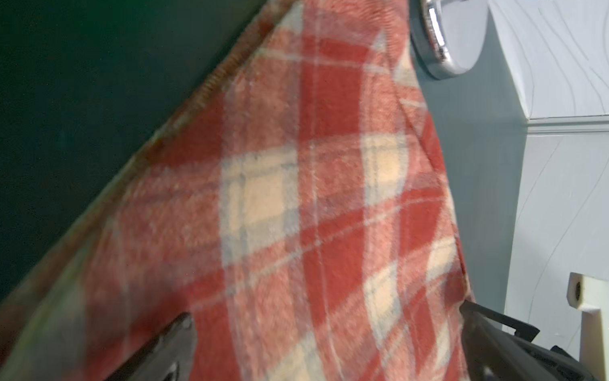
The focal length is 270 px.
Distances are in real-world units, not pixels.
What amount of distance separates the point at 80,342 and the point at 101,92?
2.87 inches

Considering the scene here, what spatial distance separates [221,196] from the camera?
0.114 meters

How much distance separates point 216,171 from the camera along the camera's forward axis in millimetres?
113

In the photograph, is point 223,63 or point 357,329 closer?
point 223,63

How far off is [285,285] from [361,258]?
60 mm

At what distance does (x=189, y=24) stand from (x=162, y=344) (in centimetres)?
10.6

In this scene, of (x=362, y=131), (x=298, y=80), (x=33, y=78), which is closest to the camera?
(x=33, y=78)

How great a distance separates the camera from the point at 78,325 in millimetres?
89

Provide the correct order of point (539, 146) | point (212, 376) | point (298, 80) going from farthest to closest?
point (539, 146) → point (298, 80) → point (212, 376)

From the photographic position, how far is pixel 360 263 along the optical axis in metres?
0.173

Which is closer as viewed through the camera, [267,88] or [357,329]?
[267,88]

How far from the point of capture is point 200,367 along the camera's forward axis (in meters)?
0.110

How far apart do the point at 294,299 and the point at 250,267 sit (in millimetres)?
32

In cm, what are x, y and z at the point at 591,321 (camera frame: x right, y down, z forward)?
(25.7, 11.0, 22.3)

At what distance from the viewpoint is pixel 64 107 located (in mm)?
90

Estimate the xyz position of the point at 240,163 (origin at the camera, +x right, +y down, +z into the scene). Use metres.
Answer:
(-0.027, -0.011, 0.118)

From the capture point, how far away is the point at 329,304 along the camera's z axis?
0.516 feet

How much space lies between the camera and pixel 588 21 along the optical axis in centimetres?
33.5

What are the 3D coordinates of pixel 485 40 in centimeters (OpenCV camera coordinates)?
(25.1, -19.5, 34.5)

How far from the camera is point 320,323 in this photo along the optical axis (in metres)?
0.152

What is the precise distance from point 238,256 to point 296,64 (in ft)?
0.289

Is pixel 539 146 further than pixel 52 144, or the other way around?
pixel 539 146

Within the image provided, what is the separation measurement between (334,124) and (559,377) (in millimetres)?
260
